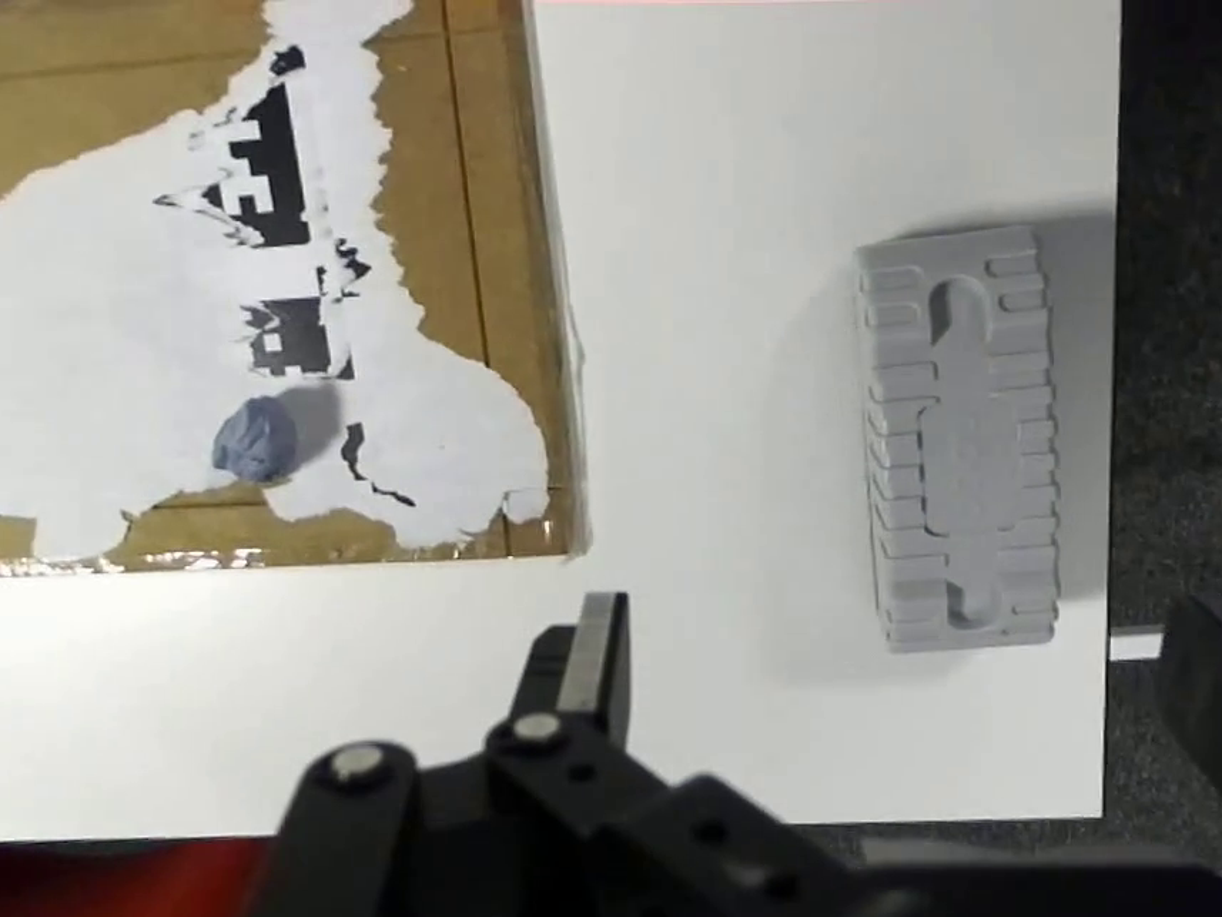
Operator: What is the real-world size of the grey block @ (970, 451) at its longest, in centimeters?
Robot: 13.4 cm
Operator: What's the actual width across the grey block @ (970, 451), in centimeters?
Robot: 5.7 cm
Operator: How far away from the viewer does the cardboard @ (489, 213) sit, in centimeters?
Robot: 36.1 cm
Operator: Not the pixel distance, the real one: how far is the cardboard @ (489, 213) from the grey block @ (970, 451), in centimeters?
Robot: 18.3 cm
